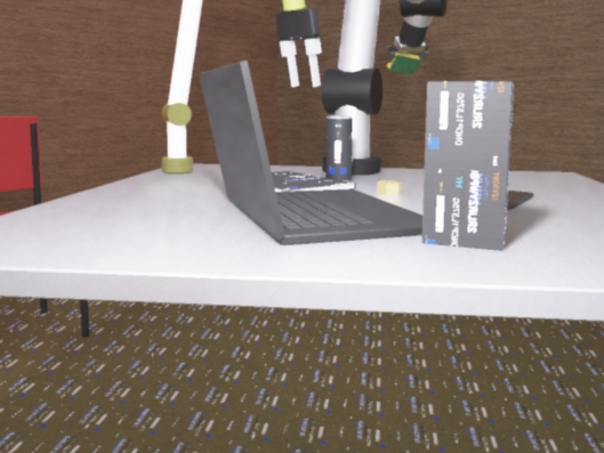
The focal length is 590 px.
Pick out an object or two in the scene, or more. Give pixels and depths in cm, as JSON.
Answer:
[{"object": "box", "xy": [467, 163], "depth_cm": 65.0}, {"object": "sponge", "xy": [404, 63], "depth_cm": 175.5}, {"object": "laptop", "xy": [257, 185], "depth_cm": 70.7}, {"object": "can", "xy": [339, 147], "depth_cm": 116.7}]

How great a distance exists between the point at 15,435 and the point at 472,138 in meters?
1.615

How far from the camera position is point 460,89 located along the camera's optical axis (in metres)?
0.637

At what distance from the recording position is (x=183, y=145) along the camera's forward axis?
1323mm

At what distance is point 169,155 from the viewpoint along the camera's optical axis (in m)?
1.325

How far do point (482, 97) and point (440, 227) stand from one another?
0.154 metres

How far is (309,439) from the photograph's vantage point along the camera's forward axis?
66.48 inches

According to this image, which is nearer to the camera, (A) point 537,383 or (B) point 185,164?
(B) point 185,164

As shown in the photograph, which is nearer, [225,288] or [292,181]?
[225,288]

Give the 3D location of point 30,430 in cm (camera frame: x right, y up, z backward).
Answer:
(-76.0, -57.0, -175.8)

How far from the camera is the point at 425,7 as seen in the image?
1.565m

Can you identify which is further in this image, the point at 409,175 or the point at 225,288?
the point at 409,175

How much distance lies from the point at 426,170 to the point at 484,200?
0.073 m

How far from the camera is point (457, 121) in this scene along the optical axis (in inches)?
25.39

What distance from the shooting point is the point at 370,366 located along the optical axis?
2129 millimetres

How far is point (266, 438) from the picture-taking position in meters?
1.698

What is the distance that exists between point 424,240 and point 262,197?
0.642 ft

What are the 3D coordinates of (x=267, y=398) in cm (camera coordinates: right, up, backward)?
(-10.6, -53.9, -191.6)
